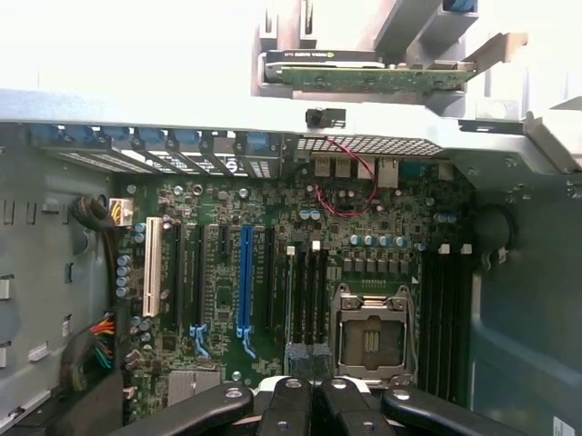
**What's the camera depth reading for the motherboard at (273, 227)? Measure in centimeters. Roughly is fine. Tell me briefly.**
The depth at the motherboard at (273, 227) is 32 cm.

**how far the processor socket at (371, 338) from the surface at (225, 265)
Measure in centimeters. Roughly is fine. Answer in a sentence.**
In the real scene, the processor socket at (371, 338) and the surface at (225, 265) are separated by 15 cm, point to point.

**Would you say the surface at (508, 218) or the surface at (160, 317) is farther from the camera? Answer in a sentence.**
Depth comparison of the surface at (508, 218) and the surface at (160, 317): the farther is the surface at (160, 317).

